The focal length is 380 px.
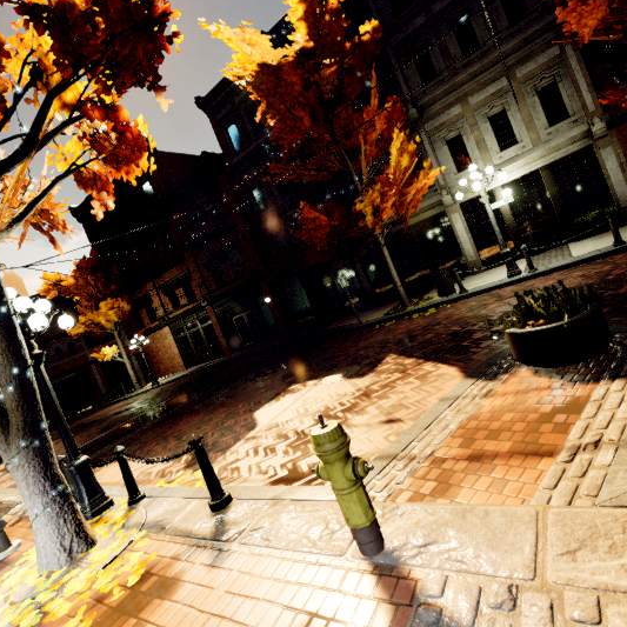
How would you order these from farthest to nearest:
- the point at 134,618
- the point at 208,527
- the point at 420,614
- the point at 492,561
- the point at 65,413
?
1. the point at 65,413
2. the point at 208,527
3. the point at 134,618
4. the point at 492,561
5. the point at 420,614

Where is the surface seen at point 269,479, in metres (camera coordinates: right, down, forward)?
(-0.58, 2.14, 4.88)

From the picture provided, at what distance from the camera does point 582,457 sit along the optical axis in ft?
9.78

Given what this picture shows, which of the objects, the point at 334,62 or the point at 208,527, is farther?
the point at 334,62

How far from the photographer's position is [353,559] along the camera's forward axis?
278 centimetres

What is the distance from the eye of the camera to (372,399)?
6.40 meters

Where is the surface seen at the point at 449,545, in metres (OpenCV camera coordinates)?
(0.89, 1.54, 2.60)

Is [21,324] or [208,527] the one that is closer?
[208,527]

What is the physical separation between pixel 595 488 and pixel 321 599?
1954 millimetres

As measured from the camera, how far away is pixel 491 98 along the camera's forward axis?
1433 centimetres

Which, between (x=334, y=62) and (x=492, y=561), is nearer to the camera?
(x=492, y=561)

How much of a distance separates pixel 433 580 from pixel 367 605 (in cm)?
44

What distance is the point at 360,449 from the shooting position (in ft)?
15.6

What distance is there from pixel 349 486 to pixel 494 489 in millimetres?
1178

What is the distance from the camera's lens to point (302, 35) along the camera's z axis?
9770mm

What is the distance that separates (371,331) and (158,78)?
10310mm

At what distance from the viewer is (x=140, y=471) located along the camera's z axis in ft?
24.2

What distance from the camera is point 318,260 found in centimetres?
1640

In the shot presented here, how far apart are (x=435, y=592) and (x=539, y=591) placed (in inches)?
21.2

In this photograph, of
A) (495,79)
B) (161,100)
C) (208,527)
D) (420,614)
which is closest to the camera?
(420,614)

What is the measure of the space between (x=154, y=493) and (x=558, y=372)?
18.4ft

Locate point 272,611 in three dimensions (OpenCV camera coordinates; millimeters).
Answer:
(-294, 2043, 2611)

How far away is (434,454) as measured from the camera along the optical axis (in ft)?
12.5
